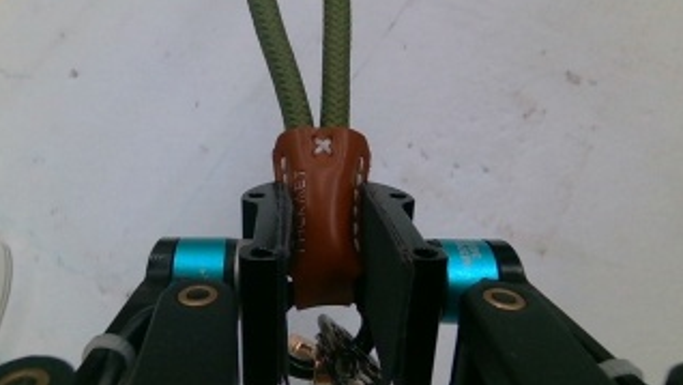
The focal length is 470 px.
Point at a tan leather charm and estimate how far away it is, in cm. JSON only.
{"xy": [321, 155], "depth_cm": 12.0}
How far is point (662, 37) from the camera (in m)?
0.25
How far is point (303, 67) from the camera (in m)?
0.27
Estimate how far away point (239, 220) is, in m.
0.24
